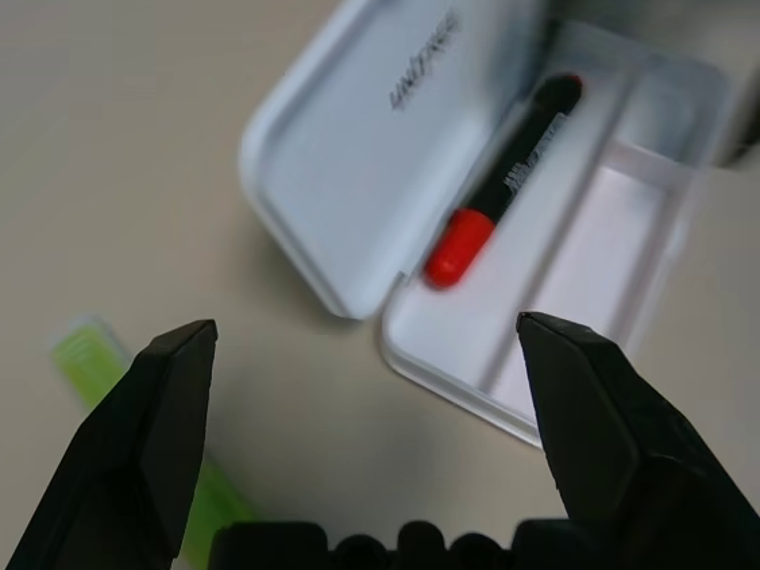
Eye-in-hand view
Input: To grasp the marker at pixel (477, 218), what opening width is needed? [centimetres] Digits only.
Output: 1.3
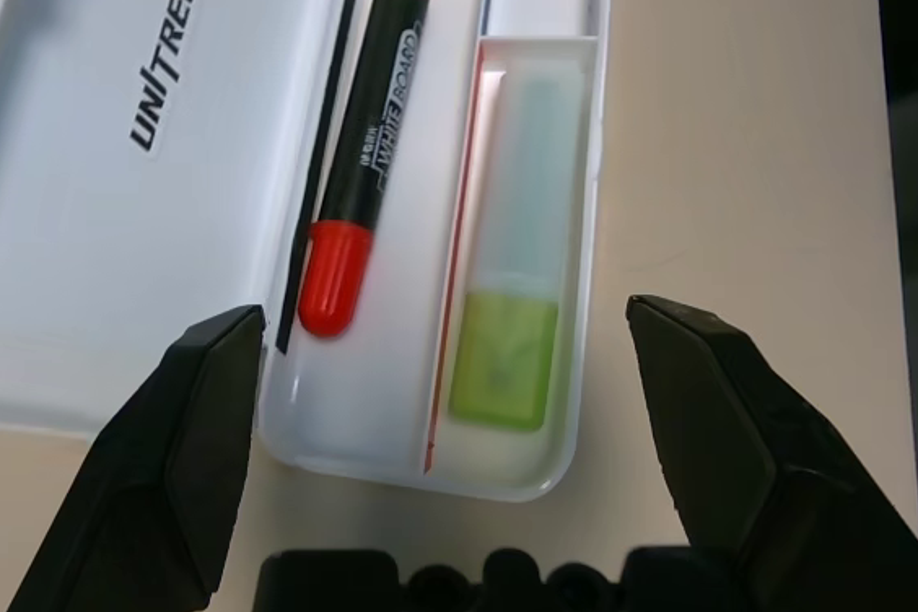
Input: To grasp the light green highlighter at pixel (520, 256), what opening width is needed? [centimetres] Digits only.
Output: 2.7
